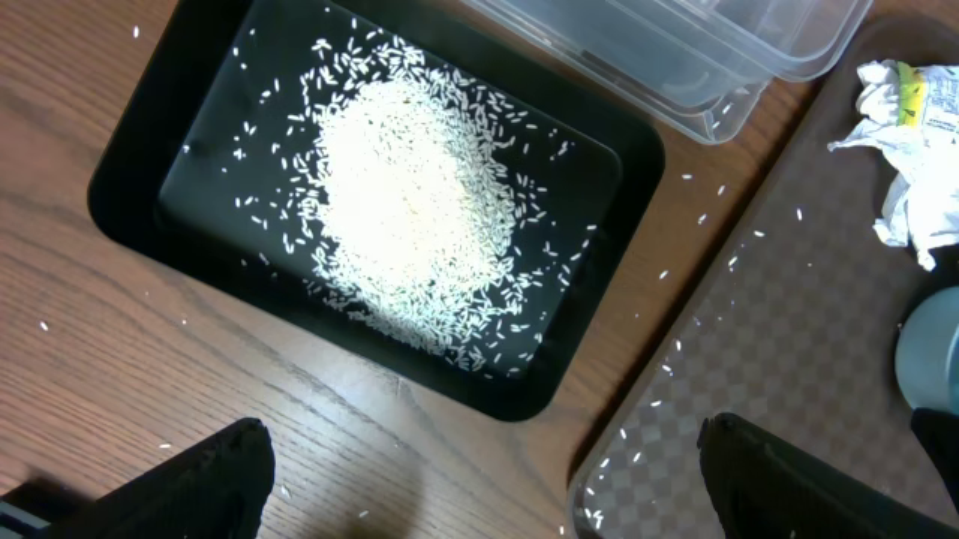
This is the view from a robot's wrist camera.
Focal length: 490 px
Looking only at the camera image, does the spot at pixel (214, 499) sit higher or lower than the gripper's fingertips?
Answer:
lower
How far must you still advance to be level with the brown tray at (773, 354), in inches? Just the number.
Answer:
7.6
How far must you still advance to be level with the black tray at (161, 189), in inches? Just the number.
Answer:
8.1
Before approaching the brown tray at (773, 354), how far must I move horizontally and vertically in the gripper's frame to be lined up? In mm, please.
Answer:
193 right, 118 down
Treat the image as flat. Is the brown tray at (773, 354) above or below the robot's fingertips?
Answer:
above
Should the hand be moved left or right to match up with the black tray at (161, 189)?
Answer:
left
